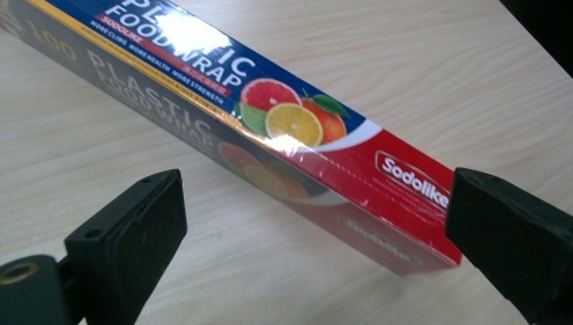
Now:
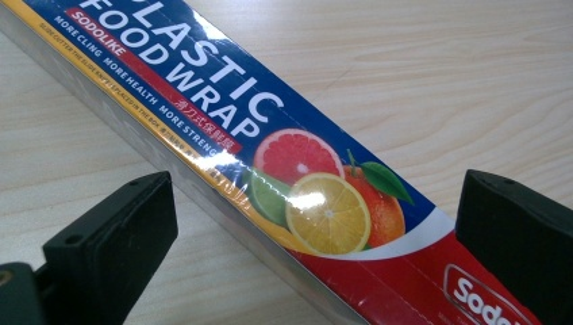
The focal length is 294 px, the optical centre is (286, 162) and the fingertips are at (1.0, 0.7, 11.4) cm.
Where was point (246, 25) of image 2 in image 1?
[219, 22]
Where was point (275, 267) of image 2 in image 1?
[263, 184]
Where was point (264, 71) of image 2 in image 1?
[238, 44]
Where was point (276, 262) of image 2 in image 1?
[264, 170]
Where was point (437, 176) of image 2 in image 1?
[380, 117]
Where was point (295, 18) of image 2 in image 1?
[255, 14]
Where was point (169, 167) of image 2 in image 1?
[181, 116]
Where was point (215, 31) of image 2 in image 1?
[200, 22]
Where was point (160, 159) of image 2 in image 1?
[173, 112]
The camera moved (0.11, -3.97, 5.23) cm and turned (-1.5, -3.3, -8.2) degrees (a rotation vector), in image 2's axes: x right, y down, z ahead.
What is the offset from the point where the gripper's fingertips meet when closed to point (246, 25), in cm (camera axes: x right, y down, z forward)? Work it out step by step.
In image 1: (219, 22)
Lens distortion: small
With the camera's turn undone = (219, 22) rotated by (1.5, 3.3, 8.2) degrees = (257, 7)
Shift in y = 7 - 25 = -18 px
Pixels from centre = 7 - 162 = -155 px
Depth = (focal length * move down - pixels from centre * move ahead) / shift = (294 * (-3.97) - (-155) * 5.23) / (-18) = (-1167.18 - (-810.65)) / (-18) = -356.53 / (-18) = 19.8 cm
Right of the camera = (x - centre x) * depth / focal length = (246 - 286) * 19.8 / 294 = -2.7 cm
Down from the camera = (y - centre y) * depth / focal length = (25 - 162) * 19.8 / 294 = -9.2 cm
Offset = (right, down, depth) - fingertips = (-2.7, -9.2, 19.8) - (1.0, 0.7, 11.4) = (-3.7, -9.9, 8.4) cm
Is that point where the fingertips would close? no
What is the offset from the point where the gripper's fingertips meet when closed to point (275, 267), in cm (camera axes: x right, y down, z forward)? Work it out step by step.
In image 1: (263, 184)
Lens distortion: small
With the camera's turn undone = (263, 184) rotated by (1.5, 3.3, 8.2) degrees = (278, 174)
Shift in y = 174 - 267 = -93 px
Pixels from centre = 174 - 162 = 12 px
Depth = (focal length * move down - pixels from centre * move ahead) / shift = (294 * (-3.97) - 12 * 5.23) / (-93) = (-1167.18 - 62.76) / (-93) = -1229.94 / (-93) = 13.2 cm
Right of the camera = (x - centre x) * depth / focal length = (275 - 286) * 13.2 / 294 = -0.5 cm
Down from the camera = (y - centre y) * depth / focal length = (267 - 162) * 13.2 / 294 = 4.7 cm
Offset = (right, down, depth) - fingertips = (-0.5, 4.7, 13.2) - (1.0, 0.7, 11.4) = (-1.5, 4.0, 1.8) cm
Is that point where the fingertips would close? no
